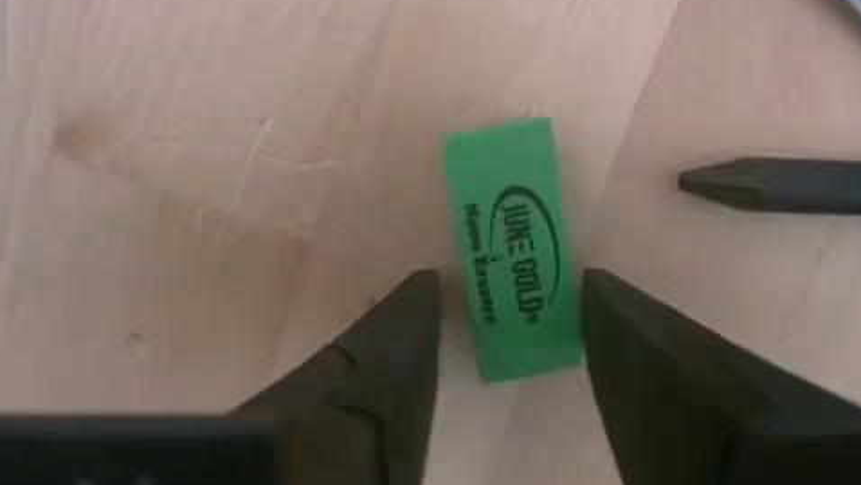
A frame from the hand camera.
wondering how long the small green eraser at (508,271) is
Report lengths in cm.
4.4 centimetres
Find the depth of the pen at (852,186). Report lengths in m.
0.102 metres
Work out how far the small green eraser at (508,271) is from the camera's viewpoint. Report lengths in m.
0.100 metres
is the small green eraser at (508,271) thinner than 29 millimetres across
Yes
